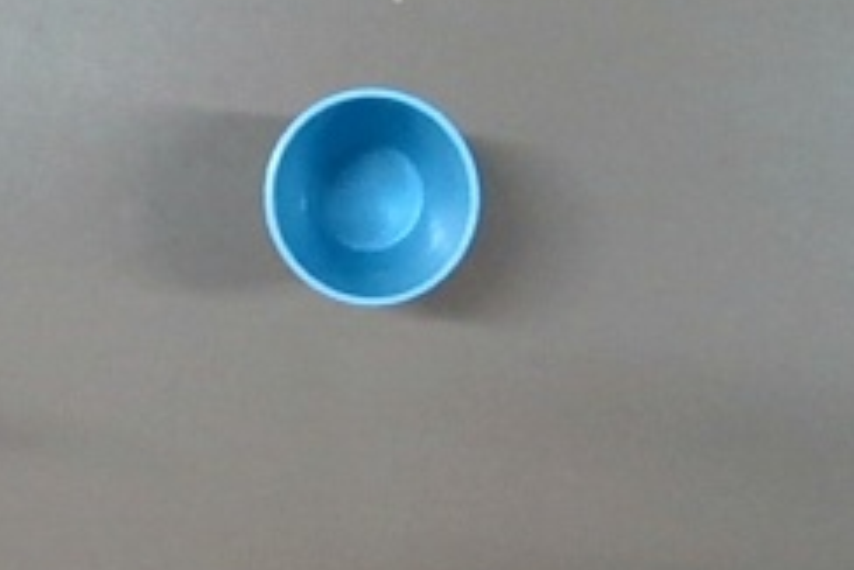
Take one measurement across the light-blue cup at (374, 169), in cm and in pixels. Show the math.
Physical size ≈ 8.5 cm
Endpoints: (374, 89), (374, 305)
Size in the image = 305 - 89 = 216 px
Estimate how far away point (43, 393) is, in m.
0.622
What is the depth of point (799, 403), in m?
0.604
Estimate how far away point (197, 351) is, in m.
0.615
